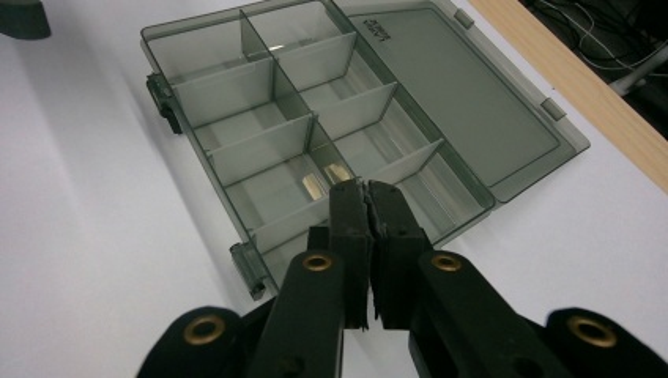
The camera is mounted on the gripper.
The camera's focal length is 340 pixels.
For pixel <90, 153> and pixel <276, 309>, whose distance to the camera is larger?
pixel <90, 153>

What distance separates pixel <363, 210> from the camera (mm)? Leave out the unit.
88

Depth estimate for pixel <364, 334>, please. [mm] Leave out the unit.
189

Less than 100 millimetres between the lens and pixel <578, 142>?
no

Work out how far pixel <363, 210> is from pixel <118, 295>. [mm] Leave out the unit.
157

